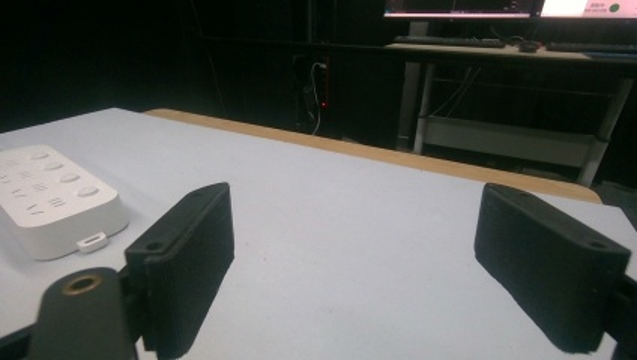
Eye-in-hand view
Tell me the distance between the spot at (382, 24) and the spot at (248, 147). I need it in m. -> Roughly 1.833 metres.
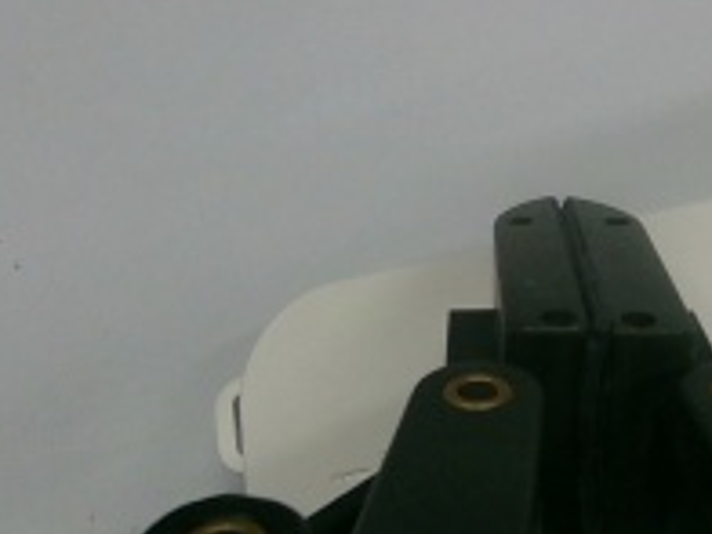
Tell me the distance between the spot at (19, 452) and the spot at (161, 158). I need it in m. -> Roughly 0.064 metres.
